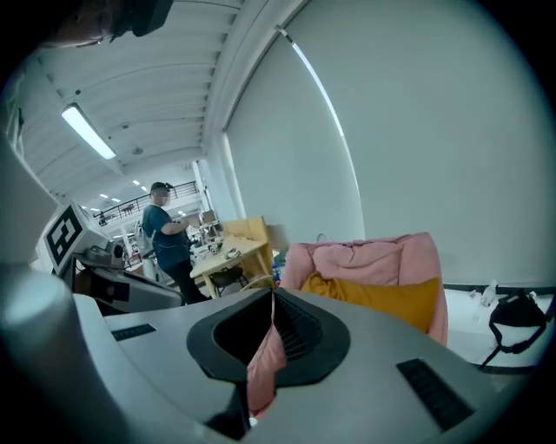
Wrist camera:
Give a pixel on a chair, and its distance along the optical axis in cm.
x=366, y=256, 46.4 centimetres
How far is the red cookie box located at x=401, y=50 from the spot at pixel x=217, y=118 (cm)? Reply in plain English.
I can't find the red cookie box in this picture.
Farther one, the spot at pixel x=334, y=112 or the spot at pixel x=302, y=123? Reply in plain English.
The spot at pixel x=302, y=123, by depth.
